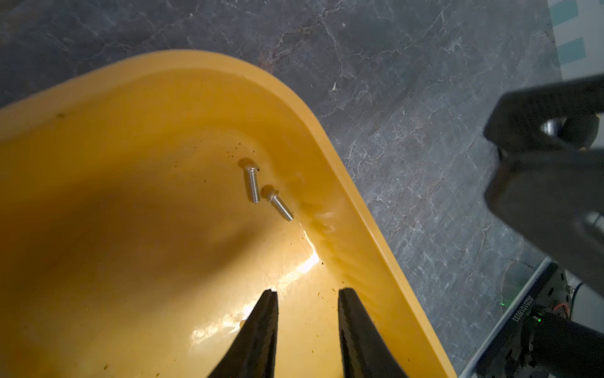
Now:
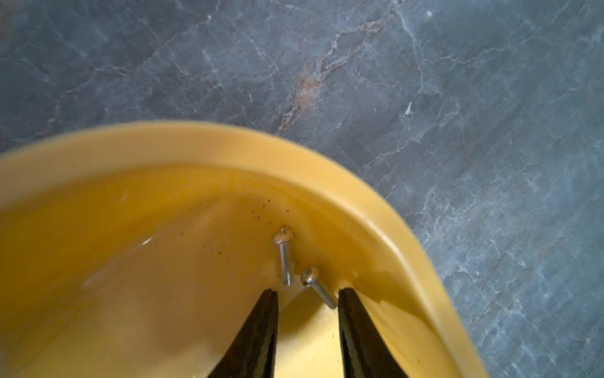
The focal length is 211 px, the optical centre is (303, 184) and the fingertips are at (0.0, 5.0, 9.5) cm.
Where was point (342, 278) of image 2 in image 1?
[295, 197]
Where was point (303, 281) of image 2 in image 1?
[268, 200]
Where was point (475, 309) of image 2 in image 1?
[390, 227]
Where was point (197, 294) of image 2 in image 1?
[188, 213]
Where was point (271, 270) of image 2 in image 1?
[243, 194]
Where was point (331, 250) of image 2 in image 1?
[286, 178]
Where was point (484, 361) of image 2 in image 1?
[399, 264]
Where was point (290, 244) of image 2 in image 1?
[257, 174]
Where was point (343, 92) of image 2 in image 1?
[289, 72]
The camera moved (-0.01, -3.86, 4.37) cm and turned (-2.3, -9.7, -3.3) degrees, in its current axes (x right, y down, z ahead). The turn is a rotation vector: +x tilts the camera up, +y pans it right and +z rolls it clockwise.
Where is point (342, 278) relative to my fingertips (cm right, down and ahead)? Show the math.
Same point in image 1: (295, 197)
Lens distortion: small
Without the rotation = (295, 197) rotated by (2.3, 9.7, 3.3) degrees = (330, 189)
Shift in y = 189 - 278 = -89 px
Pixels from centre = 189 - 184 = 5 px
Depth = (focal length × move down - pixels from centre × move ahead) / shift = (211 × (-3.86) - 5 × 4.37) / (-89) = (-814.46 - 21.85) / (-89) = -836.31 / (-89) = 9.4 cm
Right of the camera ≈ 1.7 cm
Down from the camera ≈ 3.9 cm
From the fingertips = (right, down, depth) - fingertips = (1.7, 3.9, 9.4) - (0.0, 5.0, 9.5) = (1.7, -1.1, -0.1) cm
Between the fingers? maybe
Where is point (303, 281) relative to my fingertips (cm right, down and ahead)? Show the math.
Same point in image 1: (268, 200)
Lens distortion: small
Without the rotation = (268, 200) rotated by (2.3, 9.7, 3.3) degrees = (303, 190)
Shift in y = 190 - 281 = -91 px
Pixels from centre = 190 - 184 = 6 px
Depth = (focal length × move down - pixels from centre × move ahead) / shift = (211 × (-3.86) - 6 × 4.37) / (-91) = (-814.46 - 26.22) / (-91) = -840.68 / (-91) = 9.2 cm
Right of the camera ≈ 0.0 cm
Down from the camera ≈ 3.9 cm
From the fingertips = (right, down, depth) - fingertips = (0.0, 3.9, 9.2) - (0.0, 5.0, 9.5) = (0.0, -1.1, -0.3) cm
Between the fingers? maybe
